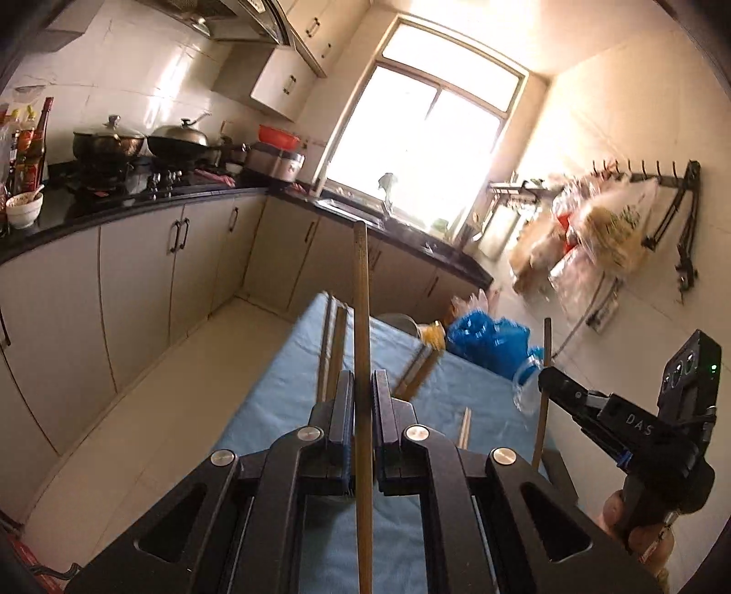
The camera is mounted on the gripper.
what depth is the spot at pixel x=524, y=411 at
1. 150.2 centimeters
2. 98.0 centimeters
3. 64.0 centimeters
3. 64.0 centimeters

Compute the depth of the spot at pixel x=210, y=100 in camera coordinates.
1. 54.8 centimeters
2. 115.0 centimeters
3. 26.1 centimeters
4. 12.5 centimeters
2. 115.0 centimeters

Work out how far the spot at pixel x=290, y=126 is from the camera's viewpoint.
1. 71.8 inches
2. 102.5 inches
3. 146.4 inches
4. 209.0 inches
1. 71.8 inches

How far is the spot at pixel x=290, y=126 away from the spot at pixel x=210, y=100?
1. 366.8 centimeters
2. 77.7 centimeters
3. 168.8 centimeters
2. 77.7 centimeters

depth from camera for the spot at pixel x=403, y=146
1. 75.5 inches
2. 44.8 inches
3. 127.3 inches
1. 75.5 inches

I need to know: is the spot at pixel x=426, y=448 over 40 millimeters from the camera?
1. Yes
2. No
1. Yes

